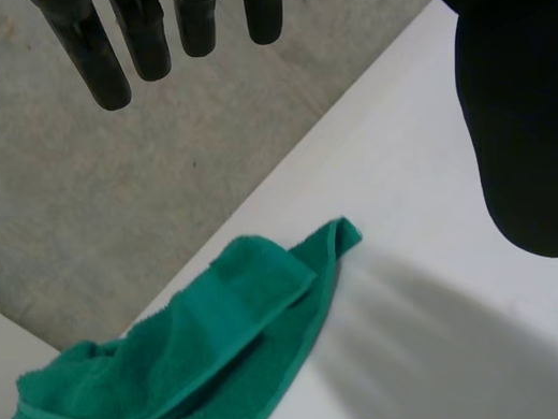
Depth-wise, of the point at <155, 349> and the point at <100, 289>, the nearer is the point at <155, 349>.
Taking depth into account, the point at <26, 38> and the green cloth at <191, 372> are fifty-two centimetres apart.
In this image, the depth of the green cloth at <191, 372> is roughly thirty-three centimetres.
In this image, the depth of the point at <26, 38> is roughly fifty-seven centimetres.
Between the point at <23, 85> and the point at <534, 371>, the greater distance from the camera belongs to the point at <23, 85>.
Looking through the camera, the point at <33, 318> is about sixty-five centimetres away.
